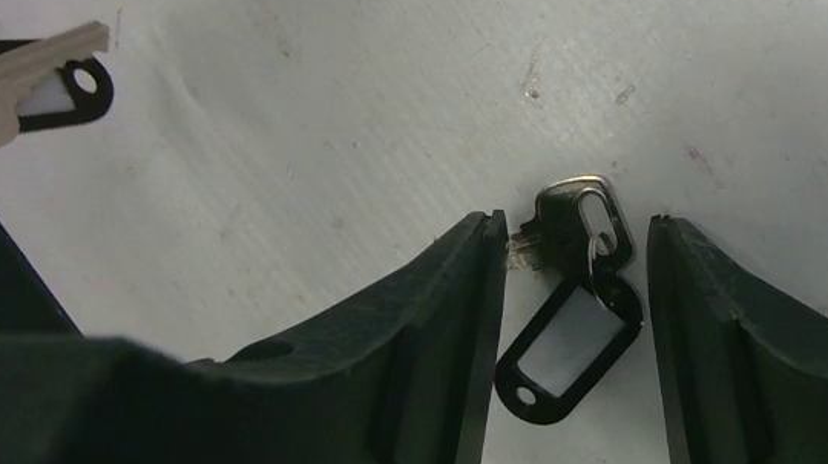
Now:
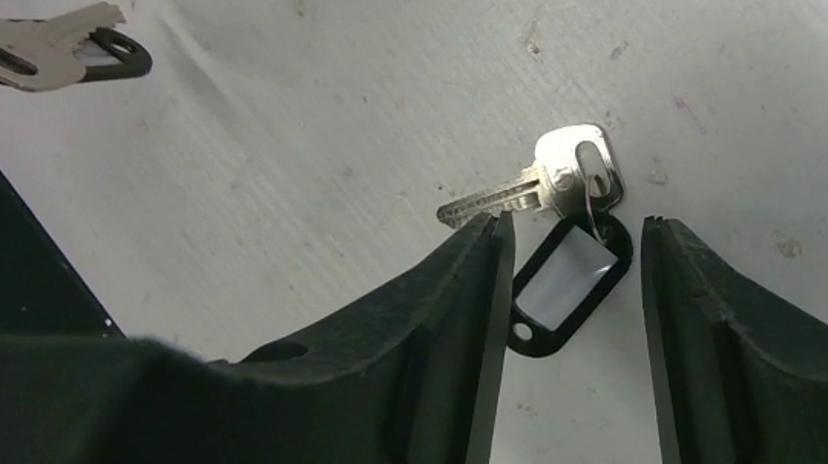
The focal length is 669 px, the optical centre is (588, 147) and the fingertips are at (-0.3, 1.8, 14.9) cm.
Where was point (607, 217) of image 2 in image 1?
[614, 279]
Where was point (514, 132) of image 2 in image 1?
[513, 182]
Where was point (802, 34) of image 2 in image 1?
out of view
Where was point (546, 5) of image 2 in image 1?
[544, 45]
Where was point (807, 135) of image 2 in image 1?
out of view
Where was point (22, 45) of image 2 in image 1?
out of view
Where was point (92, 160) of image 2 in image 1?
[82, 204]
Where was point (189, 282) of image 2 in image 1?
[181, 332]
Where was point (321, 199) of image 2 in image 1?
[312, 250]
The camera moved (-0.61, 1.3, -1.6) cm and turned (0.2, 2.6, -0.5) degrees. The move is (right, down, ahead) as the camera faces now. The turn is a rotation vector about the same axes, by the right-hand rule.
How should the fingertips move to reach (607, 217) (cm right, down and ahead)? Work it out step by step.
Same point in image 1: (614, 279)
Lens distortion: small
Corrected for the turn = (614, 279) rotated by (-0.2, -2.6, 0.5) degrees = (582, 281)
Shift in y = 281 - 217 = 64 px
Pixels from centre = 281 - 147 = 134 px
Depth = (focal length * move down - pixels from centre * move ahead) / shift = (669 * 1.3 - 134 * (-1.6)) / 64 = (869.7 - (-214.4)) / 64 = 1084.1 / 64 = 16.9 cm
Right of the camera = (x - centre x) * depth / focal length = (607 - 588) * 16.9 / 669 = 0.5 cm
Down from the camera = (y - centre y) * depth / focal length = (217 - 147) * 16.9 / 669 = 1.8 cm
Offset = (right, down, depth) - fingertips = (0.5, 1.8, 16.9) - (-0.3, 1.8, 14.9) = (0.8, 0.0, 2.0) cm
Between the fingers? maybe
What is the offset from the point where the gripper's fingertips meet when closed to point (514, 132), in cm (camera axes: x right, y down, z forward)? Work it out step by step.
Same point in image 1: (513, 182)
Lens distortion: small
Corrected for the turn = (513, 182) rotated by (-0.2, -2.6, 0.5) degrees = (482, 184)
Shift in y = 184 - 132 = 52 px
Pixels from centre = 184 - 147 = 37 px
Depth = (focal length * move down - pixels from centre * move ahead) / shift = (669 * 1.3 - 37 * (-1.6)) / 52 = (869.7 - (-59.2)) / 52 = 928.9 / 52 = 17.9 cm
Right of the camera = (x - centre x) * depth / focal length = (514 - 588) * 17.9 / 669 = -2.0 cm
Down from the camera = (y - centre y) * depth / focal length = (132 - 147) * 17.9 / 669 = -0.4 cm
Offset = (right, down, depth) - fingertips = (-2.0, -0.4, 17.9) - (-0.3, 1.8, 14.9) = (-1.7, -2.2, 3.0) cm
Between the fingers? no
